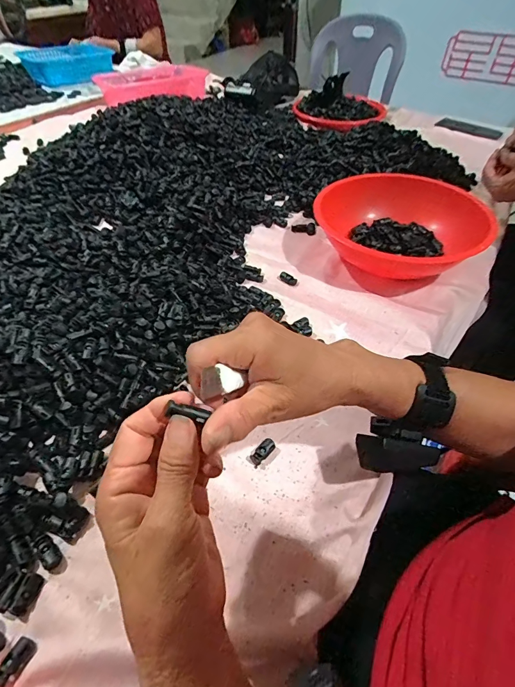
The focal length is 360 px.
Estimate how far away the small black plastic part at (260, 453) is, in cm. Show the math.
Opposite edges: (251, 463), (273, 441)
True size ~ 3.2 cm
Size in the image = sqrt((273 - 251)**2 + (463 - 441)**2) = 31 px
Distance from the camera = focal length * true size / size in the image = 360 * 3.2 / 31 = 37.2 cm
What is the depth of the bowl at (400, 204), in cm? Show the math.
Opposite edges: (316, 223), (498, 223)
True size ~ 28.6 cm
Size in the image = 498 - 316 = 182 px
Distance from the camera = focal length * true size / size in the image = 360 * 28.6 / 182 = 56.6 cm
